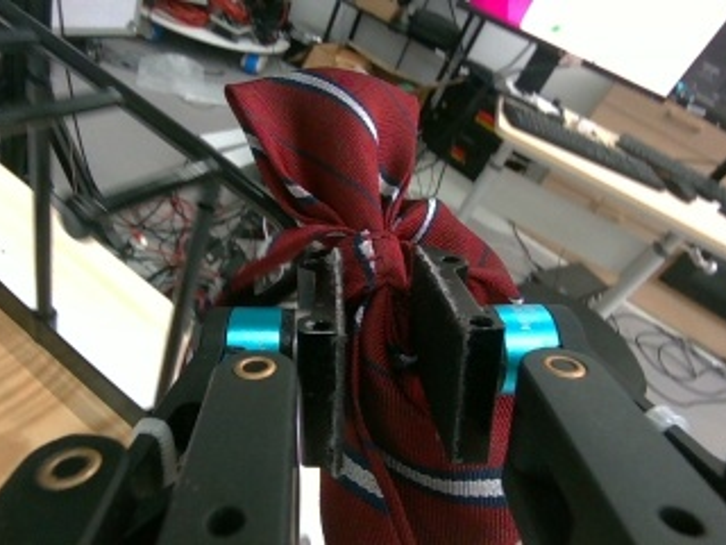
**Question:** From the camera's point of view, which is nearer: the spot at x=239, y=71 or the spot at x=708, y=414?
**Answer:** the spot at x=708, y=414

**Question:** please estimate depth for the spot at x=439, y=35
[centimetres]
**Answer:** 265.2 centimetres

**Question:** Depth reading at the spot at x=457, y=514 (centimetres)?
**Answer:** 9.5 centimetres

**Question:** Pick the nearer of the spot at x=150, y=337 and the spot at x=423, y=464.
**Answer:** the spot at x=423, y=464

